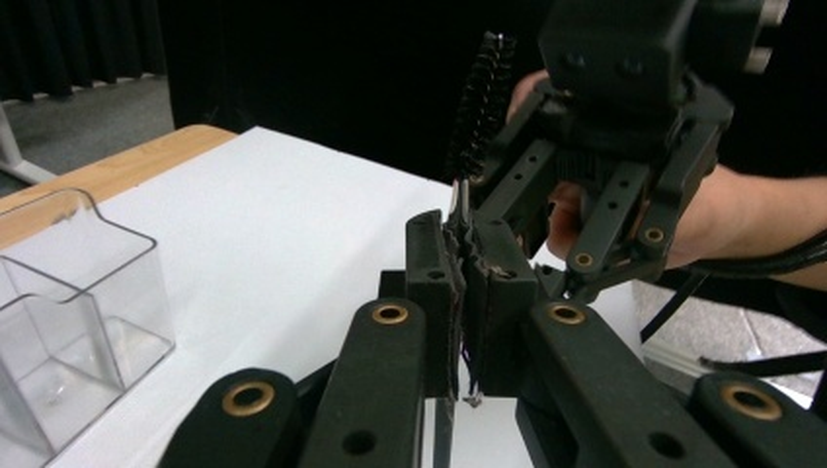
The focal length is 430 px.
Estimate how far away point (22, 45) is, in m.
1.769
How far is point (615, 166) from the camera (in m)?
0.155
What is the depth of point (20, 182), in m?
1.385
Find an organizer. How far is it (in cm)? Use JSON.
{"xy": [86, 338], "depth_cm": 21.0}
